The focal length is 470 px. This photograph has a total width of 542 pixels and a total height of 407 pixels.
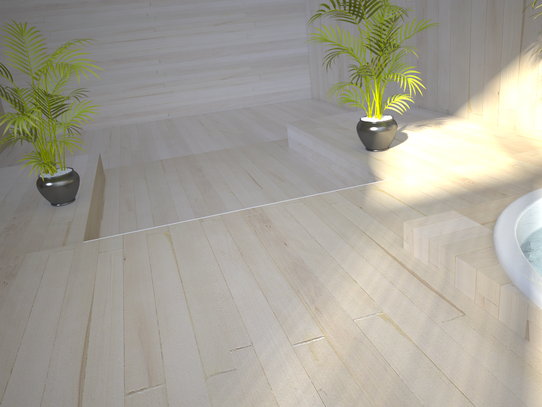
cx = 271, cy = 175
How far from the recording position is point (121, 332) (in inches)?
65.2

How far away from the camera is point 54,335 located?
5.51ft

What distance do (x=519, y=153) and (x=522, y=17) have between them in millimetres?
1082

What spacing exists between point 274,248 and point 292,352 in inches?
28.5

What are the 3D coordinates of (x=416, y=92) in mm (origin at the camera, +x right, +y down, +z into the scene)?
(1519, -862, 4881)

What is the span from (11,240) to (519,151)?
3.19 metres

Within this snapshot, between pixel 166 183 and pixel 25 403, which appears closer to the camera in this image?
pixel 25 403

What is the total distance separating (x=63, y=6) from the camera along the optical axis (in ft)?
20.9

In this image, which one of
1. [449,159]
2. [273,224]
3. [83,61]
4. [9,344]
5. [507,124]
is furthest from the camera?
[83,61]

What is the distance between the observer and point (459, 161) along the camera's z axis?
3.08 metres

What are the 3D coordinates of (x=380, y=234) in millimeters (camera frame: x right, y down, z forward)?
(510, 276, 2188)

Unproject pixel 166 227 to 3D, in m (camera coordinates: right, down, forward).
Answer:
(-0.56, 0.28, 2.51)

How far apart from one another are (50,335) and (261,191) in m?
2.18

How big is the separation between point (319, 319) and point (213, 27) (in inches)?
242

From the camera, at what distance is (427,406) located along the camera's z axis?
1.22m

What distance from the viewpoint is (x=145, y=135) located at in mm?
6127

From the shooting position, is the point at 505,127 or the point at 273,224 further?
the point at 505,127

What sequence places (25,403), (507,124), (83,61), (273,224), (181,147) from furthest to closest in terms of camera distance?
1. (83,61)
2. (181,147)
3. (507,124)
4. (273,224)
5. (25,403)

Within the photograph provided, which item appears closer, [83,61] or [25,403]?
[25,403]

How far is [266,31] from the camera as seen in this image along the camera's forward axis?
7.28 m

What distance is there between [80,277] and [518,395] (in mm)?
1713

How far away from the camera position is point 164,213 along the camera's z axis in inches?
135

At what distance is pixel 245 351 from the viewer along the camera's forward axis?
1499 millimetres
